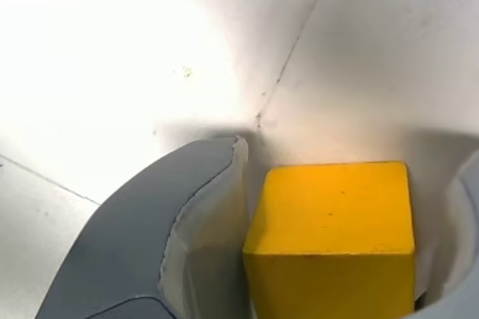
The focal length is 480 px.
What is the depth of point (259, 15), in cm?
12.4
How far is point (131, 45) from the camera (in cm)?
13.6
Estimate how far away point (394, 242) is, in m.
0.11
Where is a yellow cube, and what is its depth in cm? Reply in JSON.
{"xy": [331, 241], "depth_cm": 11.4}
